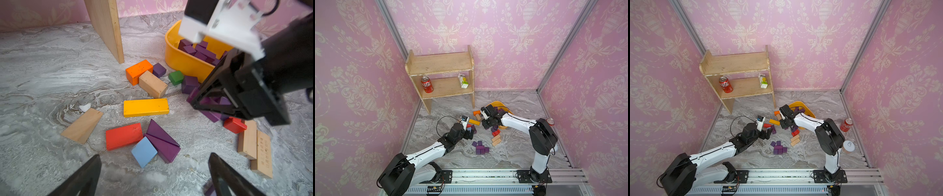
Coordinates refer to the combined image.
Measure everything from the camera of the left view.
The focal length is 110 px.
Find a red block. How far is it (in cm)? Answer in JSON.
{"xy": [123, 135], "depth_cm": 18.8}
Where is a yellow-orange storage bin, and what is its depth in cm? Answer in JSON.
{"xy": [182, 63], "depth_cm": 26.3}
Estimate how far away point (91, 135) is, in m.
0.196
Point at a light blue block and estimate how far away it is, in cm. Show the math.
Position in the image: (143, 152)
Edge pixels: (136, 144), (150, 160)
Size in the image = sqrt((150 - 136)^2 + (160 - 144)^2) = 21 px
Physical size: about 3.0 cm
Depth = focal length * physical size / size in the image = 110 * 3.0 / 21 = 15.7 cm
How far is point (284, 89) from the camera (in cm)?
10.3
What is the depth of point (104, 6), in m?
0.207
